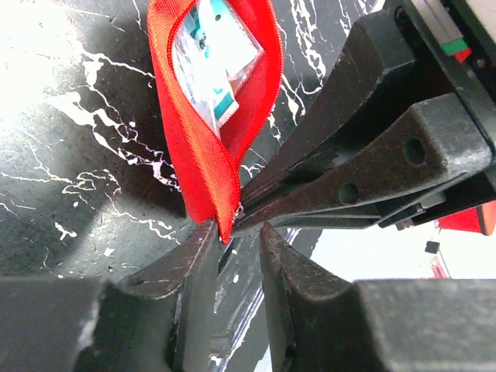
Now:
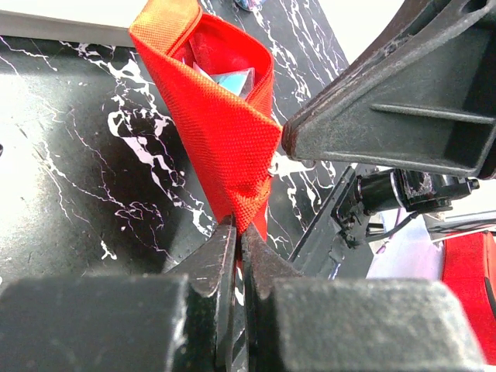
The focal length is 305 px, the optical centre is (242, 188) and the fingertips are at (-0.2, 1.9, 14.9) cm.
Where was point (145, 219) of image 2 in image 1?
[98, 188]
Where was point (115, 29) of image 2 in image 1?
out of view
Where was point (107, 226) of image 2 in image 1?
[57, 207]
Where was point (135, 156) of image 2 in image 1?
[69, 119]
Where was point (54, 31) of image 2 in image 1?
out of view
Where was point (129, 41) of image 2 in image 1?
out of view
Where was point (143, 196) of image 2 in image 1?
[90, 163]
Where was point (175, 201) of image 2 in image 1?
[129, 159]
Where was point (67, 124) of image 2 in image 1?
out of view
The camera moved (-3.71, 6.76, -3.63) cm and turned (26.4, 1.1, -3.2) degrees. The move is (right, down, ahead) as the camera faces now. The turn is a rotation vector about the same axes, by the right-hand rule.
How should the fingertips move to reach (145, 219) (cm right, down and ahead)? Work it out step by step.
Same point in image 1: (98, 188)
Lens distortion: small
Without the rotation = (98, 188) rotated by (-26.4, -1.1, 3.2) degrees = (70, 330)
Shift in y = 330 - 219 = 111 px
Pixels from centre = 330 - 188 = 142 px
Depth = (focal length * move down - pixels from centre * move ahead) / shift = (305 * 6.76 - 142 * (-3.63)) / 111 = (2061.8 - (-515.46)) / 111 = 2577.26 / 111 = 23.2 cm
Right of the camera = (x - centre x) * depth / focal length = (145 - 242) * 23.2 / 305 = -7.4 cm
Down from the camera = (y - centre y) * depth / focal length = (219 - 188) * 23.2 / 305 = 2.4 cm
Offset = (right, down, depth) - fingertips = (-7.4, 2.4, 23.2) - (-0.2, 1.9, 14.9) = (-7.2, 0.5, 8.3) cm
Between the fingers? no
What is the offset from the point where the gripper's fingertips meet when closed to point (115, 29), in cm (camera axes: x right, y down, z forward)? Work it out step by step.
Same point in image 1: out of view, so can't triangulate
Estimated depth ≈ 21.9 cm
Right of the camera ≈ -9.2 cm
Down from the camera ≈ -11.6 cm
Offset = (right, down, depth) - fingertips = (-9.2, -11.6, 21.9) - (-0.2, 1.9, 14.9) = (-9.0, -13.5, 7.0) cm
Between the fingers? no
